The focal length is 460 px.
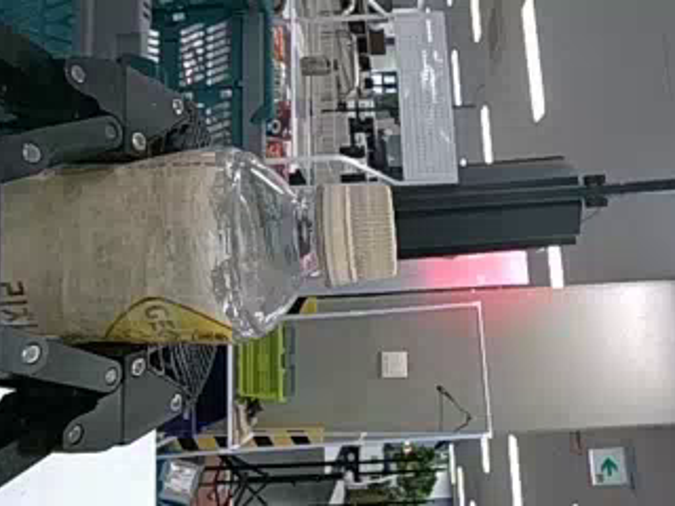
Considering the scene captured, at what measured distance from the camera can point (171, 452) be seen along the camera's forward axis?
216.9 cm

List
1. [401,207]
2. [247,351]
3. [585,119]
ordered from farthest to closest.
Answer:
1. [585,119]
2. [247,351]
3. [401,207]

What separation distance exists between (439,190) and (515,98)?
4357 millimetres

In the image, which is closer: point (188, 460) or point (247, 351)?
point (247, 351)

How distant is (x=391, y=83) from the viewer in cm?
910.3

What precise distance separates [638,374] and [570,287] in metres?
0.514

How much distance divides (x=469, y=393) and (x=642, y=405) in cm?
82.4

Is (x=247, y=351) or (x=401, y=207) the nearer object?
(x=401, y=207)

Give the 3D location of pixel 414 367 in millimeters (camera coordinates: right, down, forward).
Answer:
(383, 567, 2233)

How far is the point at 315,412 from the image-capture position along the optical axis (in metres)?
2.275

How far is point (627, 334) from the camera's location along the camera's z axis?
2.098 metres

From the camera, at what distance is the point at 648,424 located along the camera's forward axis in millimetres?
2025

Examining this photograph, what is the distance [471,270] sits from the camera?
2.269 meters

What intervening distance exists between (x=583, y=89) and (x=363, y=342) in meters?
2.778

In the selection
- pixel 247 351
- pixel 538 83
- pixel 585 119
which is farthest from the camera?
pixel 538 83

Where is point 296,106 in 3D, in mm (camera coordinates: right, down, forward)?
(-138, -509, 1607)

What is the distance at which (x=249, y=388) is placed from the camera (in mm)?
2027

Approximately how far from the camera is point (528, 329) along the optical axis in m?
2.171

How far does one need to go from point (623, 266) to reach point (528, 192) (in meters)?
1.861

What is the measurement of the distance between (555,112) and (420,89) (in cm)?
296.0

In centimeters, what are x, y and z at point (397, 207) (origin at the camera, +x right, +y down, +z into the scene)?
(21.2, -15.8, 158.3)

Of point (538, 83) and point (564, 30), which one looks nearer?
point (564, 30)

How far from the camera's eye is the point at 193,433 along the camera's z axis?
1790 millimetres
